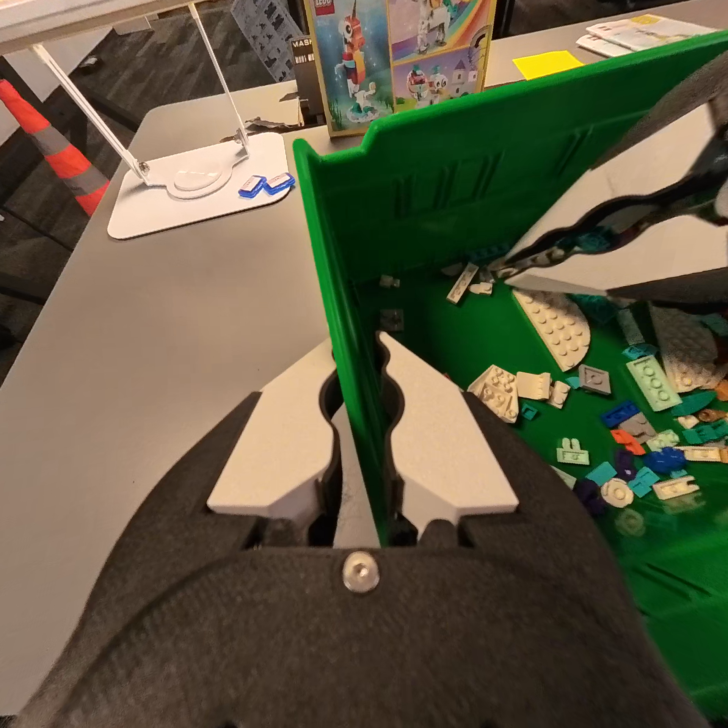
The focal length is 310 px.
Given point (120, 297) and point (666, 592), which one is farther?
point (120, 297)

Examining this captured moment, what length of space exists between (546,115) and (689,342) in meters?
0.165

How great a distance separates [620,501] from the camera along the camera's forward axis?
0.170 meters

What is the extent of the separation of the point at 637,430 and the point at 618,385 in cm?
2.8

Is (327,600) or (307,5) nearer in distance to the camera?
(327,600)

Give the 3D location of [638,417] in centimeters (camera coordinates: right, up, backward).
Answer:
(16.3, -3.2, -18.1)

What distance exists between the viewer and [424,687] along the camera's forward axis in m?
0.039

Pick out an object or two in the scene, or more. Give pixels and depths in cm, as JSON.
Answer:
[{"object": "cream wedge plate", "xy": [496, 390], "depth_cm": 19.3}, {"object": "grey square tile", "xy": [595, 380], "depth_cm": 18.7}, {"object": "mint plate", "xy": [652, 384], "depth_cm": 18.6}, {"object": "cream half-round plate", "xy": [555, 334], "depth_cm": 20.0}, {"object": "green bin", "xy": [433, 204], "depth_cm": 17.4}]

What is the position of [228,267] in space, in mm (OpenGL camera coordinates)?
(-139, 99, -313)

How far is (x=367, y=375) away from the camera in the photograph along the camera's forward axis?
0.474ft

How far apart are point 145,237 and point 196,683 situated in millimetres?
432

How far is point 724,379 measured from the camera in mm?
185

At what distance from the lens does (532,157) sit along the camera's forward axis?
0.529 ft

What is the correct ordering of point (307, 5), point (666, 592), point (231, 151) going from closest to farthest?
point (666, 592), point (307, 5), point (231, 151)

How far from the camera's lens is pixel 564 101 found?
0.452 feet

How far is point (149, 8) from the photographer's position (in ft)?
0.853

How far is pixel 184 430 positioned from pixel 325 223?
18.9 centimetres

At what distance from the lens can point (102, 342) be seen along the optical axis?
0.931 ft
